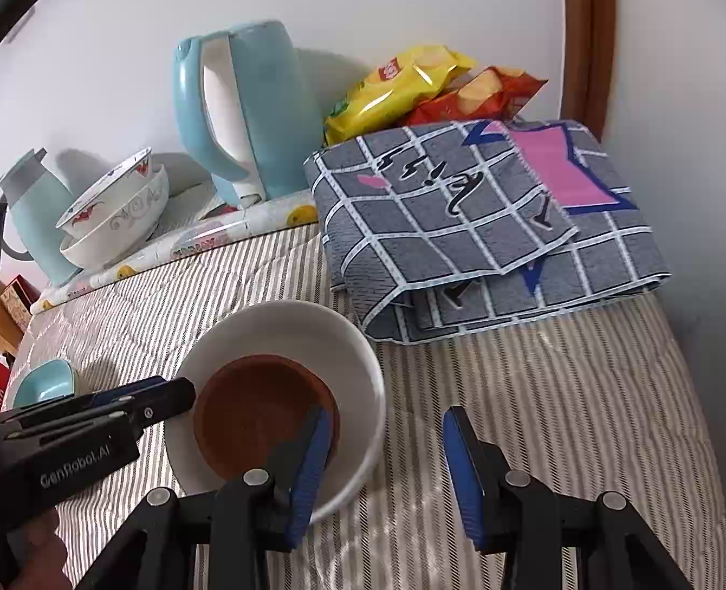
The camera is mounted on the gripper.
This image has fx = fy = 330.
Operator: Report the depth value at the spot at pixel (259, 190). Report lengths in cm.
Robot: Approx. 32.5 centimetres.
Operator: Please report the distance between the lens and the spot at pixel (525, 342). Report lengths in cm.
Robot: Approx. 20.3 centimetres.
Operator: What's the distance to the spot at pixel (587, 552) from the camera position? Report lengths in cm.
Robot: Approx. 4.7 centimetres.
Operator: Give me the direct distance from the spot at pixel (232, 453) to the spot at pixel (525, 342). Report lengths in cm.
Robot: Approx. 19.2 centimetres.
